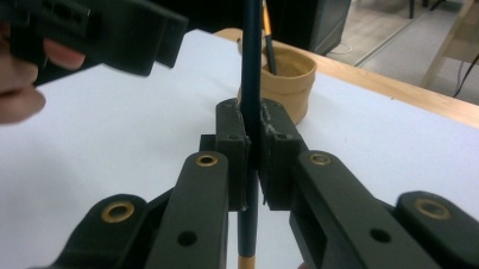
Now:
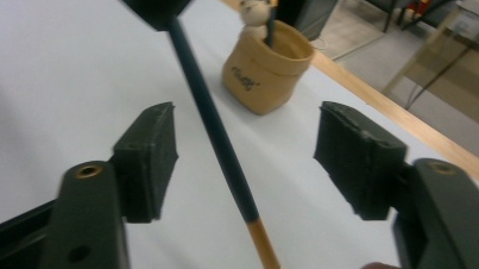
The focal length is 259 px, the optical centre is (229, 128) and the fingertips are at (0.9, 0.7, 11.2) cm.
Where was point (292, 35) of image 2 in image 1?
[293, 54]
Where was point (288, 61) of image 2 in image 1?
[291, 80]
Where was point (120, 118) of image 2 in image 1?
[161, 160]
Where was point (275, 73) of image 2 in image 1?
[282, 93]
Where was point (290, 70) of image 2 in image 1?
[296, 87]
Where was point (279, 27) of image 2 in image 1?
[279, 51]
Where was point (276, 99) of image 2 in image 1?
[293, 116]
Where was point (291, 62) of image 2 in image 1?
[295, 80]
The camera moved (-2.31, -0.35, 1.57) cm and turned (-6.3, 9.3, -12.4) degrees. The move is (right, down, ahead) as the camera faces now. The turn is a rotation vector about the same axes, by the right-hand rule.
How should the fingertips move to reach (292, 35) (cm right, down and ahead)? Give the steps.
Same point in image 1: (293, 54)
Lens distortion: small
Corrected for the turn = (293, 54) rotated by (6.3, -9.3, 12.4) degrees = (269, 36)
Parallax in x = 269 - 292 = -23 px
Pixels from centre = 269 - 229 = 40 px
Depth = (focal length * move right - pixels from centre * move ahead) / parallax = (259 * (-2.31) - 40 * 1.57) / (-23) = (-598.29 - 62.8) / (-23) = -661.09 / (-23) = 28.7 cm
Right of the camera ~ 7.1 cm
Down from the camera ~ -10.4 cm
Offset = (right, down, depth) - fingertips = (7.1, -10.4, 28.7) - (0.9, 0.7, 11.2) = (6.2, -11.1, 17.5) cm
Between the fingers? no
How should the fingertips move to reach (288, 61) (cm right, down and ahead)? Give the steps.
Same point in image 1: (291, 80)
Lens distortion: small
Corrected for the turn = (291, 80) rotated by (6.3, -9.3, 12.4) degrees = (261, 62)
Parallax in x = 261 - 288 = -27 px
Pixels from centre = 261 - 229 = 32 px
Depth = (focal length * move right - pixels from centre * move ahead) / parallax = (259 * (-2.31) - 32 * 1.57) / (-27) = (-598.29 - 50.24) / (-27) = -648.53 / (-27) = 24.0 cm
Right of the camera = (x - centre x) * depth / focal length = (288 - 229) * 24.0 / 259 = 5.5 cm
Down from the camera = (y - centre y) * depth / focal length = (61 - 128) * 24.0 / 259 = -6.2 cm
Offset = (right, down, depth) - fingertips = (5.5, -6.2, 24.0) - (0.9, 0.7, 11.2) = (4.6, -6.9, 12.8) cm
Between the fingers? no
